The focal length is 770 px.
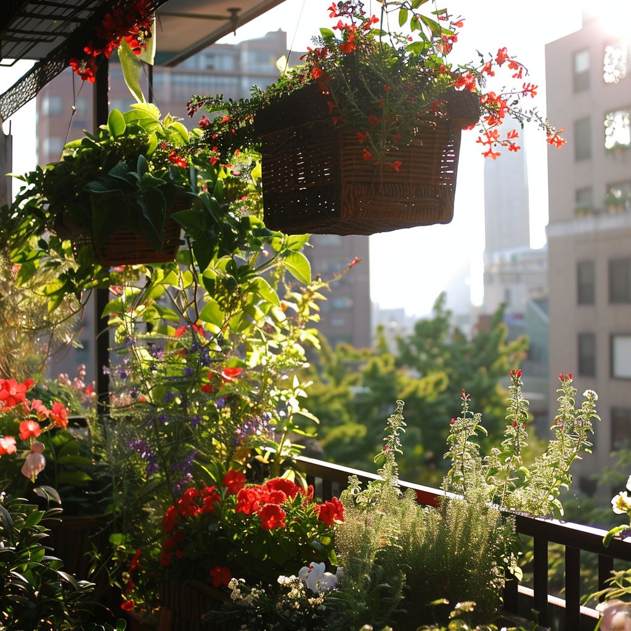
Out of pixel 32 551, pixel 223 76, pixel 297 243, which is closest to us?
pixel 32 551

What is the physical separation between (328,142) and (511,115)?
0.40 m

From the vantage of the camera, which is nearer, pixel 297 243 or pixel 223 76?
pixel 297 243

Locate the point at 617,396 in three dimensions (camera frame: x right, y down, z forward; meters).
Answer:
(10.37, 2.79, 26.39)

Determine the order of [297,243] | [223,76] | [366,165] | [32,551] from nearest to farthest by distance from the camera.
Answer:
[366,165] → [32,551] → [297,243] → [223,76]

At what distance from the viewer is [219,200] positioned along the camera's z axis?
191cm

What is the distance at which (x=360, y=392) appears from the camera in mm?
19828

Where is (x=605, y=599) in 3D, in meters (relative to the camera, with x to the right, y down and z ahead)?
(0.41, 0.41, 1.10)

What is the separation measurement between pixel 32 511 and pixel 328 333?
4546cm

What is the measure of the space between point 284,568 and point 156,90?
47213mm

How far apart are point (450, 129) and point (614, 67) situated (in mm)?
25525

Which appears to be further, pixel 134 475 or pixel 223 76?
pixel 223 76

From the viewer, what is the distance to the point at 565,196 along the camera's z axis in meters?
28.3

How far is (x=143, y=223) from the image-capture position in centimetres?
169

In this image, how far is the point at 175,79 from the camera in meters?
45.3

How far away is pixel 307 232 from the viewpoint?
1.45 metres

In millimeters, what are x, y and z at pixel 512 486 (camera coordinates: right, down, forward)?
(400, 347, 1558)

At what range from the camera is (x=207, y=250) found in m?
1.81

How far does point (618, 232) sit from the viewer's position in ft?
86.3

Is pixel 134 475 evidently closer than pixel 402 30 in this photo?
No

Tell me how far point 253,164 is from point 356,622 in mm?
1094

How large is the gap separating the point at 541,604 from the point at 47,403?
1.81 m

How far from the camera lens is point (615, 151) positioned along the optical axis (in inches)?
1023
